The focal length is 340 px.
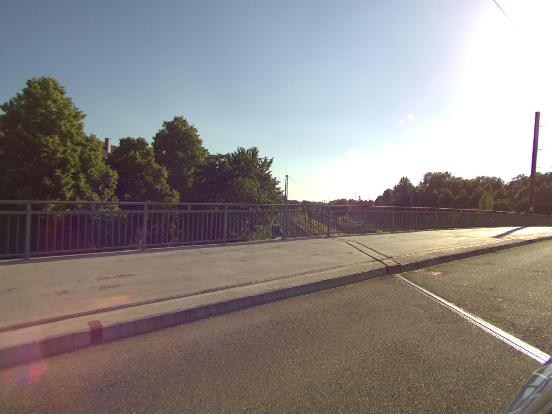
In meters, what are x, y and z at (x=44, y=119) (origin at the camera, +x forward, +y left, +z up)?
(27.01, 18.58, 6.76)

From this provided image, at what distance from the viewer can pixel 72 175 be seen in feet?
90.2

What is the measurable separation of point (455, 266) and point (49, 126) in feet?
101

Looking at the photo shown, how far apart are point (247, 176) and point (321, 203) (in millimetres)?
23198

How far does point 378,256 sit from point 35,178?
86.3 feet

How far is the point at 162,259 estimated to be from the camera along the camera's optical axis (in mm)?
7217

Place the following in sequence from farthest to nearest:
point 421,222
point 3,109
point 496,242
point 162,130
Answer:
1. point 162,130
2. point 3,109
3. point 421,222
4. point 496,242

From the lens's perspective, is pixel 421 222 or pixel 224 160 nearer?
pixel 421 222

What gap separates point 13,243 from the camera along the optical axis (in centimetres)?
2424

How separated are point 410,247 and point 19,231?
26.7 m

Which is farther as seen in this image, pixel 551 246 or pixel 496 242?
pixel 551 246

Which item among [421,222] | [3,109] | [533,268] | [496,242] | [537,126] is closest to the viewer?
[533,268]

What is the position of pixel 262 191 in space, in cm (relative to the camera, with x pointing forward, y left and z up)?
(3391, 138, 150)

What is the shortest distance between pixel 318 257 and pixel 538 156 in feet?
124

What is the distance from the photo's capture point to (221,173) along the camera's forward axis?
107ft

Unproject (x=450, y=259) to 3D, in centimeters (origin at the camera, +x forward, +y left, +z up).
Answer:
(956, -481, -140)

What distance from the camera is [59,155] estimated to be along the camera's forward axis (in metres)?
26.0

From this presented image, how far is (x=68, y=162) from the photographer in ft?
84.7

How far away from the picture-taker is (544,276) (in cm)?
758

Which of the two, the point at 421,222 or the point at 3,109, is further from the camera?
the point at 3,109

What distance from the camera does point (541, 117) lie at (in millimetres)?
35122

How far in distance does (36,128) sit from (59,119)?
1.78 meters

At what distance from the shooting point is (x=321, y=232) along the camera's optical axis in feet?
42.6
